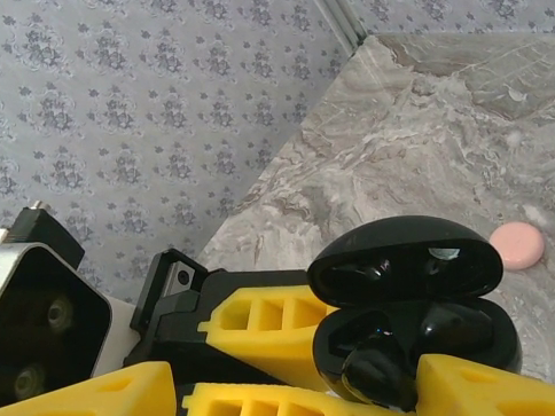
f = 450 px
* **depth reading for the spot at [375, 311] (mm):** 112
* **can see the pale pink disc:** yes
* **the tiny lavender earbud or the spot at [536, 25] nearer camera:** tiny lavender earbud not found
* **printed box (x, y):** printed box not found
